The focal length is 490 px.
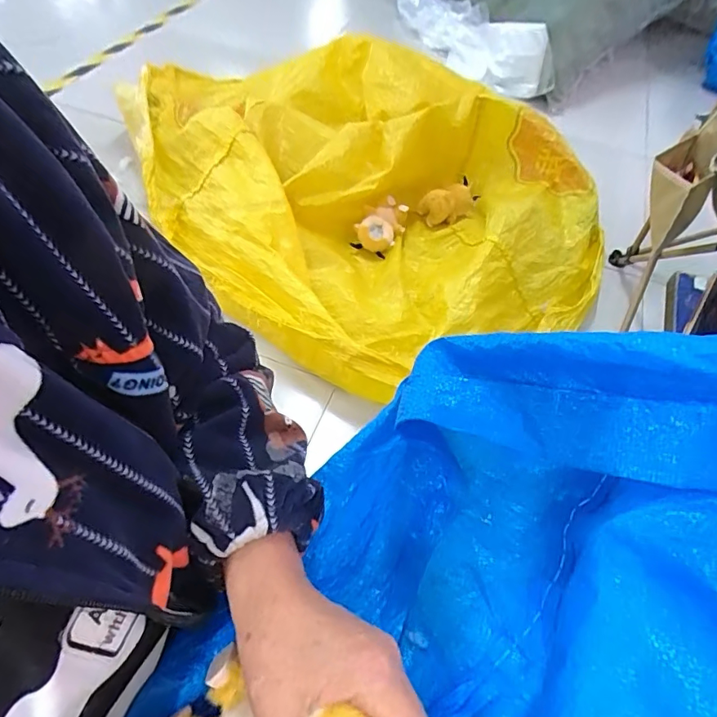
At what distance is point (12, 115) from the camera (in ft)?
0.620

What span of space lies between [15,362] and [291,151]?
1.134m

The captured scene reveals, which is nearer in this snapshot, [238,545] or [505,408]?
[238,545]

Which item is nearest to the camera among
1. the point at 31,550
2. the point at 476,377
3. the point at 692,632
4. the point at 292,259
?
the point at 31,550

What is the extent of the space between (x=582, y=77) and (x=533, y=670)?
82.31 inches

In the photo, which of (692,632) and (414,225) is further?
(414,225)

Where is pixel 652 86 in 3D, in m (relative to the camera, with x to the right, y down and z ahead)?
(1.276, -1.180, 2.113)

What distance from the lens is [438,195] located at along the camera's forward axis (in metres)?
1.238

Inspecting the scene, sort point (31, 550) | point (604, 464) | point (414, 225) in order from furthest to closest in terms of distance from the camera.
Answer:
1. point (414, 225)
2. point (604, 464)
3. point (31, 550)

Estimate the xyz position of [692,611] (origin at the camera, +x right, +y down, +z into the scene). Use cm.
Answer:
(18.5, 14.0, 27.0)

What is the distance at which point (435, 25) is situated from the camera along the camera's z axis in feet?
5.316

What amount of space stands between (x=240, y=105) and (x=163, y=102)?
8.91 inches

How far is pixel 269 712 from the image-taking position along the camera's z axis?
222 mm

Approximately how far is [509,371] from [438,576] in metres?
0.177

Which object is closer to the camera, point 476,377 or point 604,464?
point 604,464

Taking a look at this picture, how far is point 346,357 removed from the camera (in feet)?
2.877

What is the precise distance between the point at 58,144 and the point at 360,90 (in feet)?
4.013

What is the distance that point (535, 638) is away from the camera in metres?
0.356

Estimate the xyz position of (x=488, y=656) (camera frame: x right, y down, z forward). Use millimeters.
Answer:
(95, 216, 353)

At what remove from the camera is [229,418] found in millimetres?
309

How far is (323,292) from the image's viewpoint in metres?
1.014

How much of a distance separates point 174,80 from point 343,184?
0.644 metres

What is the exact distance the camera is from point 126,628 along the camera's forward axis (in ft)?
0.756
